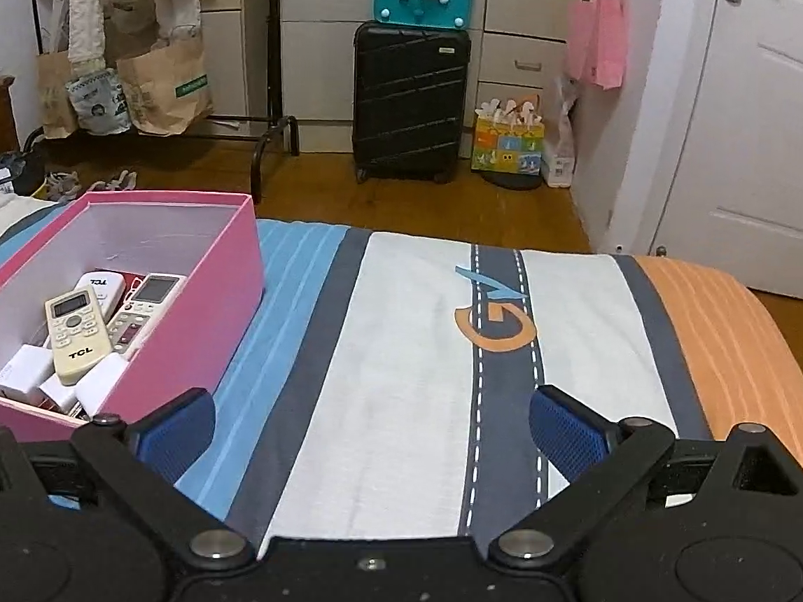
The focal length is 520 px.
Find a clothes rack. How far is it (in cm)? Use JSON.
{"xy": [281, 126], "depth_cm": 169.1}
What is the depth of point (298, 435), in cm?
38.2
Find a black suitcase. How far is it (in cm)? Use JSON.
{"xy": [410, 72], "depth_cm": 154.0}
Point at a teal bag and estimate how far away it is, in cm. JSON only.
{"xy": [441, 3], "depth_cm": 142.6}
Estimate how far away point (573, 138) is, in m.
1.725
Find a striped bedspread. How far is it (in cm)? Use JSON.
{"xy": [371, 401], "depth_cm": 41.5}
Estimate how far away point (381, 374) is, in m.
0.440
